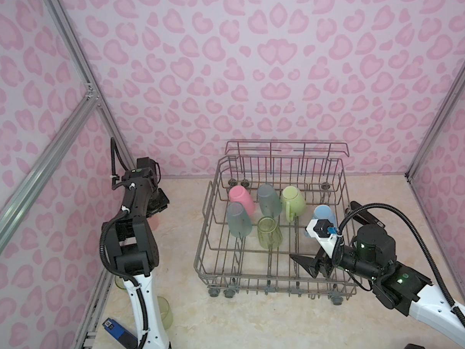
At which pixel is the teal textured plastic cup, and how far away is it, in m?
(270, 204), 1.011 m
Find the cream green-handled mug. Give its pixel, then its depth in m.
(293, 201), 0.970 m
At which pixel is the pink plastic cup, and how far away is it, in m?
(239, 193), 0.982 m
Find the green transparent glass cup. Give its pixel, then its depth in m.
(268, 233), 0.909 m
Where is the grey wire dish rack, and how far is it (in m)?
(261, 202), 1.017 m
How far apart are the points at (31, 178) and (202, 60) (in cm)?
57.4
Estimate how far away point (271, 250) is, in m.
0.964
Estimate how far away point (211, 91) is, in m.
0.979
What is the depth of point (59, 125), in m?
0.810
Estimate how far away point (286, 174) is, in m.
1.134
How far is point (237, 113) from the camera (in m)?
1.042
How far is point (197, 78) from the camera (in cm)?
94.4
